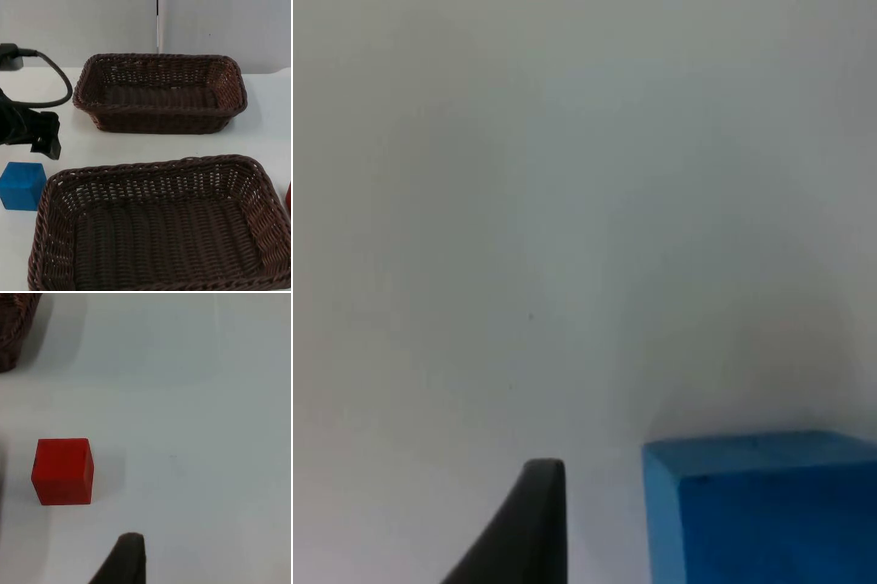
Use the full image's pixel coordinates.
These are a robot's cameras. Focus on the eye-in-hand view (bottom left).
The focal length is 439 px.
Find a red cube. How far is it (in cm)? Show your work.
Location: (63, 472)
Edges: (62, 439), (62, 505)
Apparent span = 505 - 439 = 66 px
True span ~ 6.6 cm
Depth = focal length * true span / apparent span = 439 * 6.6 / 66 = 43.9 cm
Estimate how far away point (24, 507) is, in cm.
44.3
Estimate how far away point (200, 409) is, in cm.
52.9
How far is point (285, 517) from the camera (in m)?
0.43
